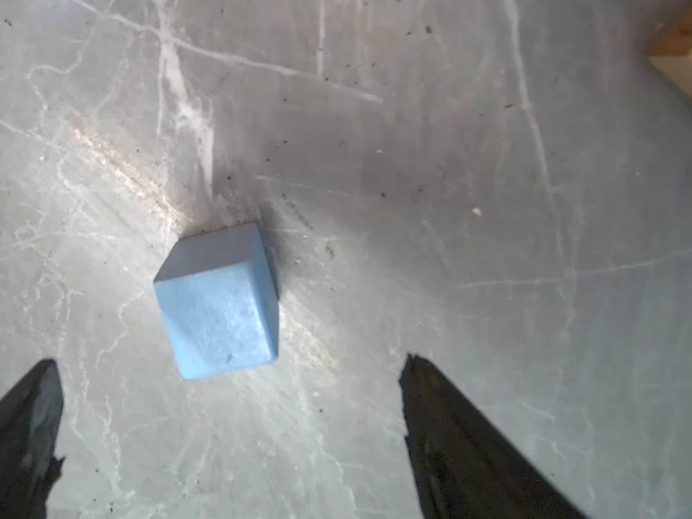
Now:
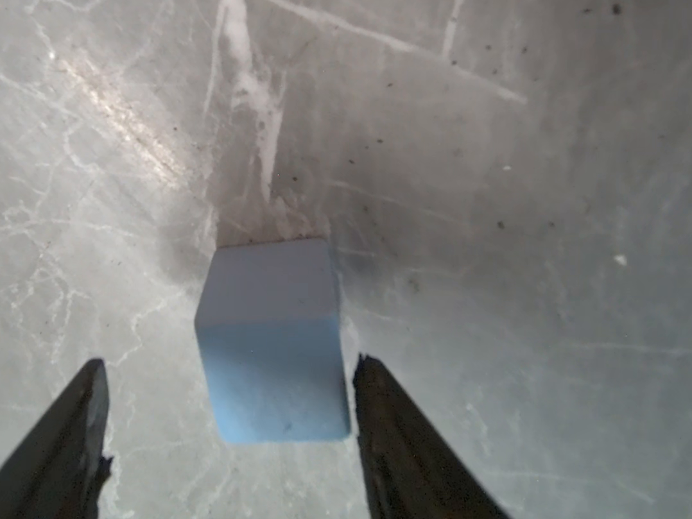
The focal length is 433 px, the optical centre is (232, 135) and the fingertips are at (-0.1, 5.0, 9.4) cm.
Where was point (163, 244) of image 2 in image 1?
[137, 242]
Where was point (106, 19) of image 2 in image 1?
[82, 77]
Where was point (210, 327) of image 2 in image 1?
[162, 285]
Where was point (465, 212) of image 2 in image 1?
[356, 188]
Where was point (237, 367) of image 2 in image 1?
[186, 314]
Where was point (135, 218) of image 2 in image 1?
[115, 224]
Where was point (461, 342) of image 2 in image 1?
[374, 295]
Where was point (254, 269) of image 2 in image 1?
[204, 249]
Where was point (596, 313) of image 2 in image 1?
[469, 257]
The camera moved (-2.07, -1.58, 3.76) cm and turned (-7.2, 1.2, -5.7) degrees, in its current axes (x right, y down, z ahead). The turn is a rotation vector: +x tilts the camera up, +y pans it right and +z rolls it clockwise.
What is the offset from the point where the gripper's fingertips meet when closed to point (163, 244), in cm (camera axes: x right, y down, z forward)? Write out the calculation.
Same point in image 1: (137, 242)
Lens distortion: small
Without the rotation = (137, 242) rotated by (7.2, -1.2, 5.7) degrees = (122, 176)
Parallax in y = 176 − 244 = -68 px
Pixels from centre = 176 − 135 = 41 px
Depth = (focal length × move down − pixels from centre × move ahead) ÷ parallax = (433 × (-1.58) − 41 × 3.76) ÷ (-68) = (-684.14 − 154.16) ÷ (-68) = -838.3 ÷ (-68) = 12.3 cm
Right of the camera ≈ -2.0 cm
Down from the camera ≈ 2.9 cm
From the fingertips = (right, down, depth) − fingertips = (-2.0, 2.9, 12.3) − (-0.1, 5.0, 9.4) = (-1.9, -2.1, 2.9) cm
Between the fingers? no
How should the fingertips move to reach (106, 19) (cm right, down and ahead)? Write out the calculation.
Same point in image 1: (82, 77)
Lens distortion: small
Without the rotation = (82, 77) rotated by (7.2, -1.2, 5.7) degrees = (77, 4)
Parallax in x = 77 − 106 = -29 px
Pixels from centre = 77 − 232 = -155 px
Depth = (focal length × move right − pixels from centre × move ahead) ÷ parallax = (433 × (-2.07) − (-155) × 3.76) ÷ (-29) = (-896.31 − (-582.8)) ÷ (-29) = -313.51 ÷ (-29) = 10.8 cm
Right of the camera ≈ -3.2 cm
Down from the camera ≈ -2.7 cm
From the fingertips = (right, down, depth) − fingertips = (-3.2, -2.7, 10.8) − (-0.1, 5.0, 9.4) = (-3.1, -7.7, 1.4) cm
Between the fingers? no
